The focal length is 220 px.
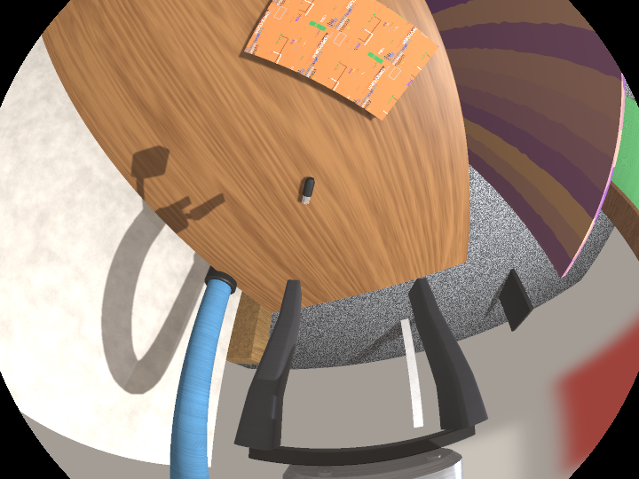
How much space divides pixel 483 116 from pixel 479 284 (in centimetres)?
210.4

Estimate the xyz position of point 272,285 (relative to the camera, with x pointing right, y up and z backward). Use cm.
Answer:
(-12.2, -11.7, -53.4)

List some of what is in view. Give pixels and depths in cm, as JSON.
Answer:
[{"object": "plug", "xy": [308, 190], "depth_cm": 32.3}, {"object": "book", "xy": [344, 48], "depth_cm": 17.7}]

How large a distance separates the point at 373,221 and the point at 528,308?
236.1 centimetres

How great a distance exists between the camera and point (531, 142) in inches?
11.16

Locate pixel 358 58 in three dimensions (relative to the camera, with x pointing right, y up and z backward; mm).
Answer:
(46, 211, -186)

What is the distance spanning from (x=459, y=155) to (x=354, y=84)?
200 mm

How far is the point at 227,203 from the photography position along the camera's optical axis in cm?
35.8

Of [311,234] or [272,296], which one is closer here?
[311,234]

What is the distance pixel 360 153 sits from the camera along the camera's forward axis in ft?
0.955

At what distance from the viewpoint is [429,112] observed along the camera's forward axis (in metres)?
0.236

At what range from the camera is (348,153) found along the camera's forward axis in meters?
0.292

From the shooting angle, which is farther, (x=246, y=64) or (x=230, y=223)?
(x=230, y=223)

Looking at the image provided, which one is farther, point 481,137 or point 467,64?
point 481,137

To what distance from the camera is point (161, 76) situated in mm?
189

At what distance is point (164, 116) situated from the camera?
235mm

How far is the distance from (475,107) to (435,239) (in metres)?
0.479

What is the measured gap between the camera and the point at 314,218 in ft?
1.244
